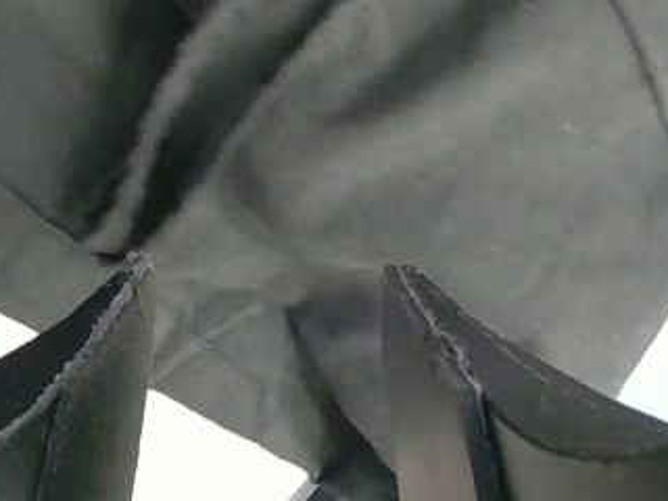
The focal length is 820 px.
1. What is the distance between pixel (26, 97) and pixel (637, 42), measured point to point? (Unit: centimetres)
12.9
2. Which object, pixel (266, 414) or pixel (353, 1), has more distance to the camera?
pixel (266, 414)
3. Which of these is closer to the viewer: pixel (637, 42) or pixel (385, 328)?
pixel (385, 328)
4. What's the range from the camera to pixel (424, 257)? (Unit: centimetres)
18.8
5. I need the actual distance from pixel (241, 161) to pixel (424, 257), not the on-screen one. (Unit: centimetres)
4.8
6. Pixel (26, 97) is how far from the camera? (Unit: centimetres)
15.3
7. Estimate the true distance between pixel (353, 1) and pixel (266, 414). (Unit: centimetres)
13.1
